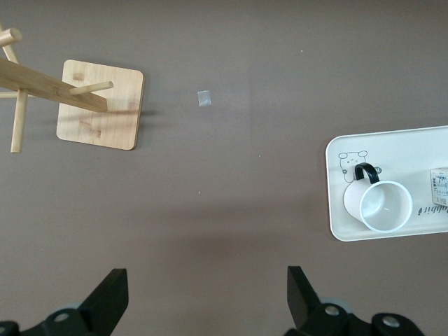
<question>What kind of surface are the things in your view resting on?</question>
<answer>A smooth, plain grey-brown surface.</answer>
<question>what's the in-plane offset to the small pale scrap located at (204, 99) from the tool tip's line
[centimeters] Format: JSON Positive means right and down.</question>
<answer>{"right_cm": -3.5, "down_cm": -17.2}</answer>
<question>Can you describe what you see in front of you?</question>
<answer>I'm looking at a plain surface with a wooden stand, with pegs and a square base, at the upper left. At the right is a pale tray holding a mug and another small item that is cut off by the edge of the view. A small pale scrap lies between them, and two dark gripper fingers show at the bottom.</answer>
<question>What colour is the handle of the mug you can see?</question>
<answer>The mug's handle is black.</answer>
